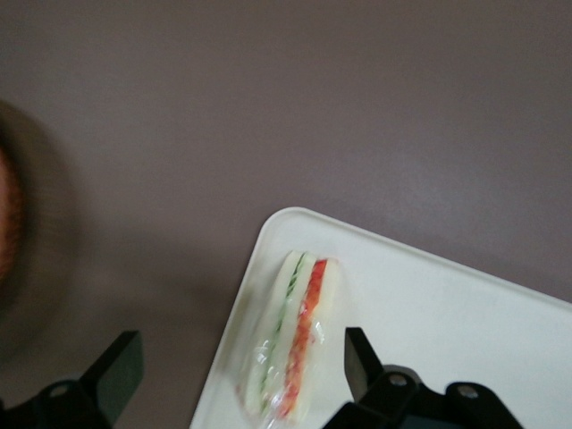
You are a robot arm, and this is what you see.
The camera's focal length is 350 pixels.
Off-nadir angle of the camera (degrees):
4
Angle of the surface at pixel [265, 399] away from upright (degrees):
61
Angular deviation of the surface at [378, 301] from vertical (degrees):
90
